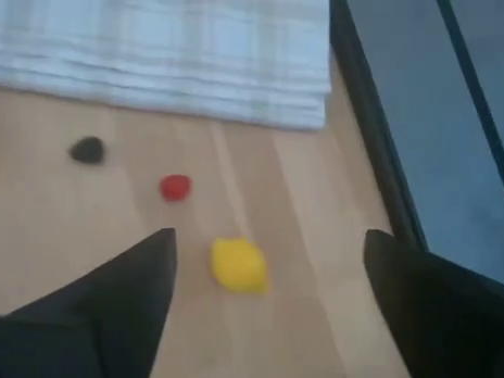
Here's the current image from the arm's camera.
**Question:** Which direction of camera yaw, right or left, would take the raspberry farther from the middle of the image?
**Answer:** right

**Question:** Relative to the raspberry, is the camera's pointing error a leftward one?
**Answer:** no

**Question:** Cropping slivers off the image's lower edge, which object is lost sooner, the raspberry or the yellow lemon?
**Answer:** the yellow lemon

**Question:** After applying np.flipud to the image, which would appear lower, the yellow lemon or the raspberry?
**Answer:** the raspberry

